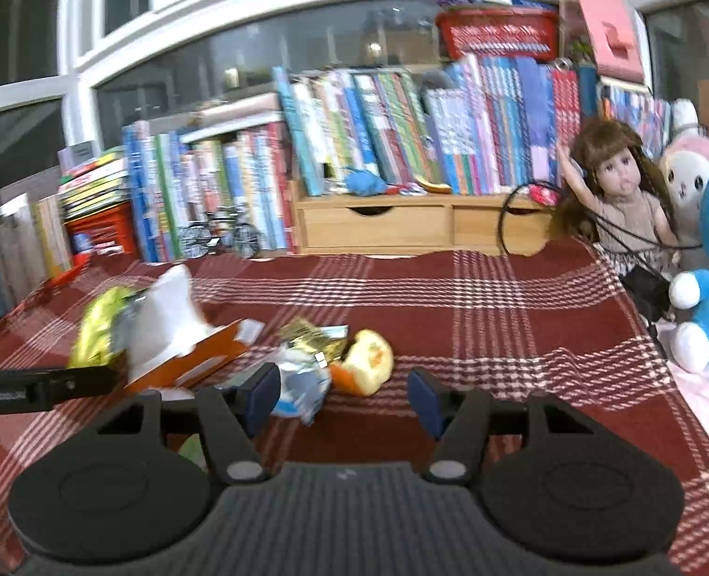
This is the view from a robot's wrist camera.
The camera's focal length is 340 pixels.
Question: In this picture, how far from the camera is the spot at pixel column 304, row 207? Answer in centimeters.
Answer: 57

Question: In this picture, how far from the camera is the spot at pixel column 467, row 325? Answer in centimeters.
Answer: 35

Question: In this picture, how far from the camera is the spot at pixel column 543, row 61? Answer in centimeters.
Answer: 42

Question: In this picture, how far from the camera is the spot at pixel column 615, row 246? Answer in centimeters.
Answer: 38

Question: In this picture, how far from the camera is the spot at pixel column 382, row 45? Answer in centimeters.
Answer: 66

Question: In this picture, how far from the camera is the spot at pixel column 439, row 154? Answer in centimeters.
Answer: 52

